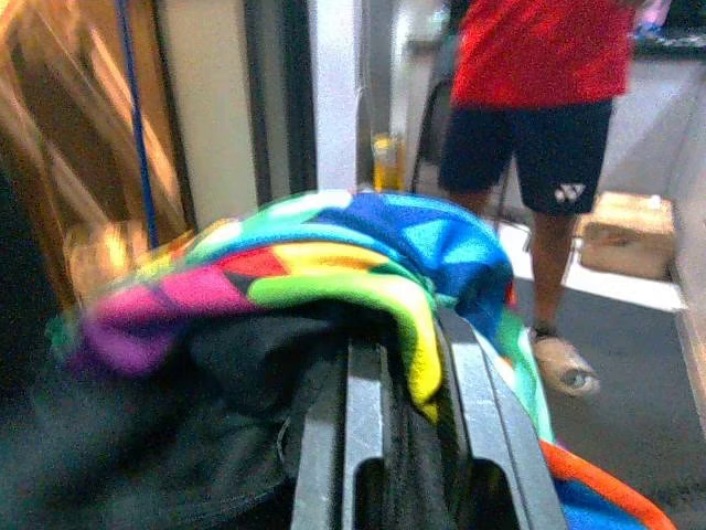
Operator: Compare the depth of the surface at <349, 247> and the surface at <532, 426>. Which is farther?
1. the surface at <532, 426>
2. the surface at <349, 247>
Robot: 2
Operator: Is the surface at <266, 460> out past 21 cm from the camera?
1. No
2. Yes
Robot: 1
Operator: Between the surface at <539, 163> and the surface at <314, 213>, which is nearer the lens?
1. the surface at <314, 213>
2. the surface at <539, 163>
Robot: 1
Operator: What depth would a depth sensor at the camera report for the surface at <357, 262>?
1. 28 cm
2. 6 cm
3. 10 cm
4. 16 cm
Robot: 3
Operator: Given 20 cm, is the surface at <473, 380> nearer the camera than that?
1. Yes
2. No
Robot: 1
